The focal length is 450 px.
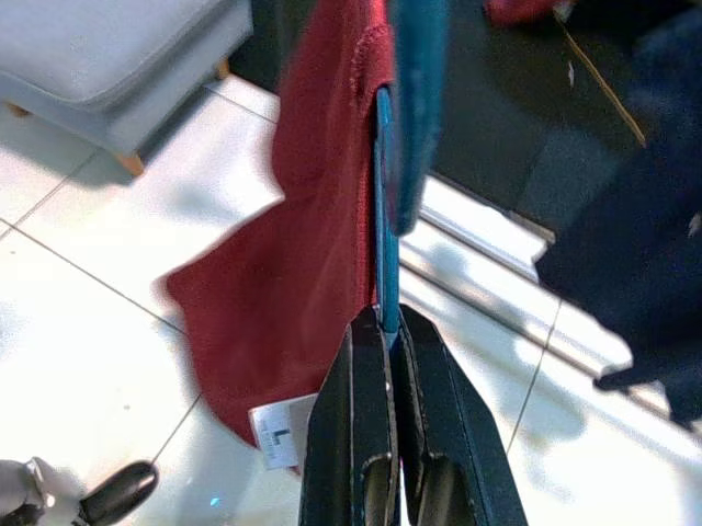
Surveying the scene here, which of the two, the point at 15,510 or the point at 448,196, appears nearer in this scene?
the point at 15,510

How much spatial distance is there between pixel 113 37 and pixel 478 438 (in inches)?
34.90

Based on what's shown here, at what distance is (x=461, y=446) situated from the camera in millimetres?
67

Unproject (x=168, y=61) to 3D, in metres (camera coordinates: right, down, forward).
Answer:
(-0.352, -0.372, 0.834)

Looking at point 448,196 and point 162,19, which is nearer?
point 162,19

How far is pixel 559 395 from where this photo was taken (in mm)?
879

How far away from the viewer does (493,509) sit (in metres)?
0.060

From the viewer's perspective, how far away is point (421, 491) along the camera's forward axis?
67 millimetres

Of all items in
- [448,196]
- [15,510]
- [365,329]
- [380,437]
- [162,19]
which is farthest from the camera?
[448,196]

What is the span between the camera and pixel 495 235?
995 millimetres

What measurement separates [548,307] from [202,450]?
2.471 ft

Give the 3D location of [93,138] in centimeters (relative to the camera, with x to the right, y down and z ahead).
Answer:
(-48.8, -22.2, 82.3)

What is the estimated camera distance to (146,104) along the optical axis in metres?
0.856

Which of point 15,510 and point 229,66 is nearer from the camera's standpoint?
point 15,510

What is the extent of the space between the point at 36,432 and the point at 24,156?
61.7 cm

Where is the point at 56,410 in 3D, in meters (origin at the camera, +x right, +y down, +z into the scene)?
(-0.540, 0.282, 0.794)

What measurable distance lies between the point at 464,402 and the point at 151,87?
3.054 feet

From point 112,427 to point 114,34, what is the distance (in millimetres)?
692

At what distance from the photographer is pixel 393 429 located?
0.224ft

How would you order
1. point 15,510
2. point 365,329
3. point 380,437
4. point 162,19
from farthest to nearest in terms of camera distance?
point 162,19
point 15,510
point 365,329
point 380,437

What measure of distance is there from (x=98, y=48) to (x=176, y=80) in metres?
0.176

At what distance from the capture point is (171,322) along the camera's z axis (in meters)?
0.872

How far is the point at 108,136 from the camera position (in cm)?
81.6
